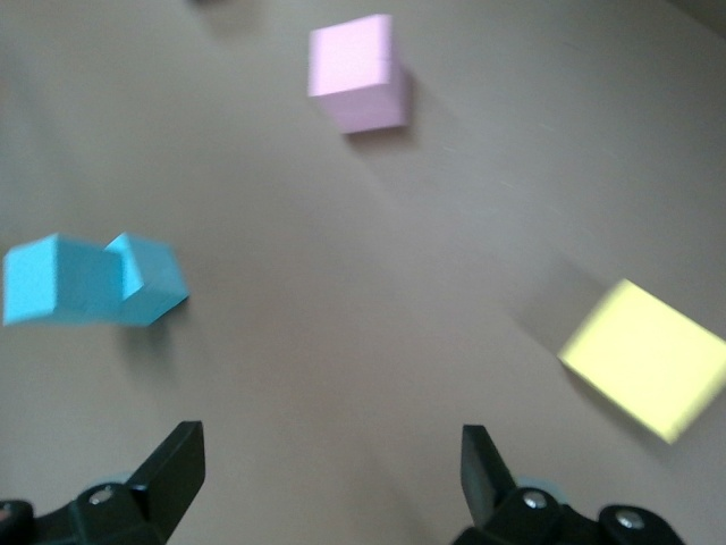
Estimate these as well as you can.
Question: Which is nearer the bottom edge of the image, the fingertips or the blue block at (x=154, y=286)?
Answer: the fingertips

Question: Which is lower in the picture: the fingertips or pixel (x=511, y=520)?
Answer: pixel (x=511, y=520)

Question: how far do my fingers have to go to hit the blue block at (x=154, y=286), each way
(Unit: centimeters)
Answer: 18.1 left, 2.1 up, 24.3 forward

